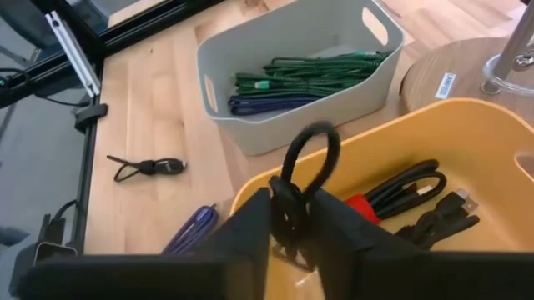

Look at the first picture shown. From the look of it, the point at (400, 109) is 28 centimeters from the camera.
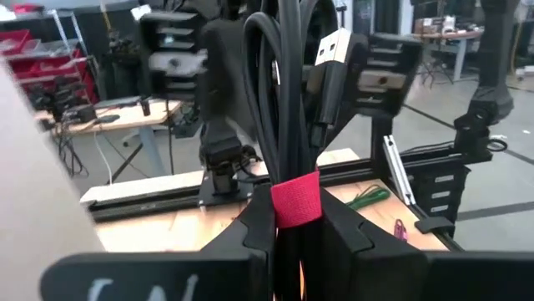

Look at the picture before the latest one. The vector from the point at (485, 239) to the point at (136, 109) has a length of 46 centimeters.
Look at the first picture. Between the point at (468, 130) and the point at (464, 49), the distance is 12 centimeters.
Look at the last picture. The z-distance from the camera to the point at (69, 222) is 15 centimeters.
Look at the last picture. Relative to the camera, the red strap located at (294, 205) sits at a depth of 8 centimeters.
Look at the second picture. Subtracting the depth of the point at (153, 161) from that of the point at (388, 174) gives -148 centimeters.
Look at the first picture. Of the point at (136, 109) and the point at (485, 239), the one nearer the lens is the point at (485, 239).
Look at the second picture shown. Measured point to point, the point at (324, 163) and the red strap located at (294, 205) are 65 centimeters apart.
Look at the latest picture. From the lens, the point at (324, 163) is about 72 centimeters away.
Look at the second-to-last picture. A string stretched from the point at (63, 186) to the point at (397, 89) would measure 46 centimeters.
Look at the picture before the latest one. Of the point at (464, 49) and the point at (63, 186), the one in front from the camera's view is the point at (464, 49).
